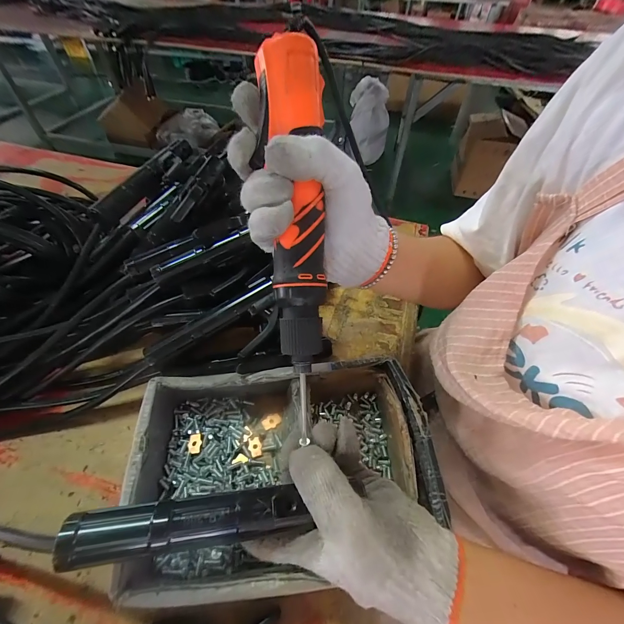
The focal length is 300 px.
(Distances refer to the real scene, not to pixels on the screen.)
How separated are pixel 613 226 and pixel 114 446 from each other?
0.448m

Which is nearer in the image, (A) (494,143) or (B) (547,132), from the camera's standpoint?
(B) (547,132)

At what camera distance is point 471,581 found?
0.192m

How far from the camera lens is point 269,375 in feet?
1.027

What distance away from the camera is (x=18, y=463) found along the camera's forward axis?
0.305 meters

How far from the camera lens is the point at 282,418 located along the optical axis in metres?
0.327

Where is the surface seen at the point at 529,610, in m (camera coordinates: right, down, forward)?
(0.134, 0.184, 0.188)

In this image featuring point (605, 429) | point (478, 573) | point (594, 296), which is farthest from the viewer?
point (478, 573)

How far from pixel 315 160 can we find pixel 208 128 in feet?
8.614

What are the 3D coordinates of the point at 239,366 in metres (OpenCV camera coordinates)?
(-0.074, 0.055, 0.310)

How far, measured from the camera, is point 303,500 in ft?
0.675

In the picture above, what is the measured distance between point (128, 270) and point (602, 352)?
0.418 m

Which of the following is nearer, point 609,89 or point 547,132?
point 609,89

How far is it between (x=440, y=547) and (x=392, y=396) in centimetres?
12.8

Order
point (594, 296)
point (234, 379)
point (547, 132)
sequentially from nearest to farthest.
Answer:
1. point (594, 296)
2. point (547, 132)
3. point (234, 379)

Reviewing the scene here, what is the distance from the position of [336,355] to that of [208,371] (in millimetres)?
157

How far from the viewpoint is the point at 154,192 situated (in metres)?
0.442

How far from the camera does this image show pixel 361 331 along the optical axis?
41.8 cm

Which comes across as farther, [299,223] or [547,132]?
[547,132]

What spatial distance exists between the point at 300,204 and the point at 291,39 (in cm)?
10.6

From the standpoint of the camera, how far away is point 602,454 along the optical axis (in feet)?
0.523

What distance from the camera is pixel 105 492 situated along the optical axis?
0.958 feet

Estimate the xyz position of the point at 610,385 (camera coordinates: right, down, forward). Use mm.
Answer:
(169, 42, 172)
